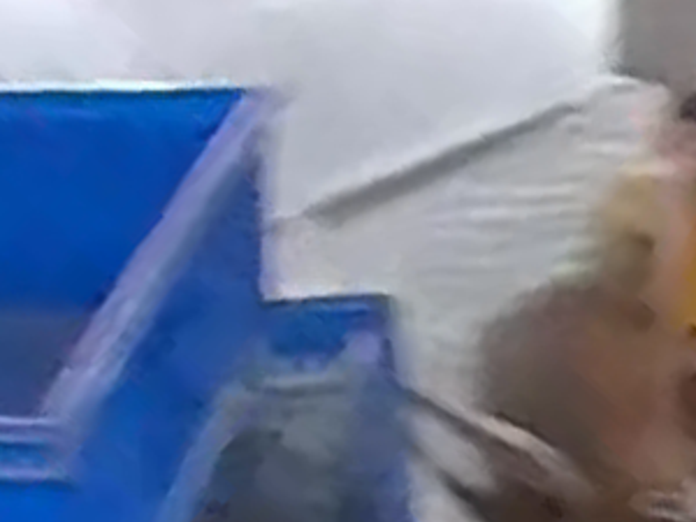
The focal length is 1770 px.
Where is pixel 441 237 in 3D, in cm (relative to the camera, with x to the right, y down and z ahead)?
(5.5, -1.4, 104.5)

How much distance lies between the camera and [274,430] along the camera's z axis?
0.921 meters

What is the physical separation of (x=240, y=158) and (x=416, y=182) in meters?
0.236

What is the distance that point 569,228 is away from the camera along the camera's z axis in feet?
3.495

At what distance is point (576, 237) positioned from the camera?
1068mm

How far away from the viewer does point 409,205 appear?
1.035 metres

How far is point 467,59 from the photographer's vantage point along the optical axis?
100.5 centimetres

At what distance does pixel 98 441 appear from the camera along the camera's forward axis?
0.683m

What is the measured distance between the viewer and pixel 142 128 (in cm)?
88.1

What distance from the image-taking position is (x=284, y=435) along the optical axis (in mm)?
929

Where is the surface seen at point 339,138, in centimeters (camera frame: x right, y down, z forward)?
(-0.5, -6.9, 99.5)

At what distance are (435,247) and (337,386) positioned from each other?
0.144 meters

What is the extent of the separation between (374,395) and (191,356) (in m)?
0.191

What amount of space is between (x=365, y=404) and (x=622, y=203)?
22.2 centimetres

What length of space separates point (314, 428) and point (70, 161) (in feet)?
0.637

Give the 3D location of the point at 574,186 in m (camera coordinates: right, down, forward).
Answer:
(0.134, -0.044, 1.052)

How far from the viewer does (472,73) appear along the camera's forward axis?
101.0 cm

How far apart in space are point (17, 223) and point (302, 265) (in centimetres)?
21.2
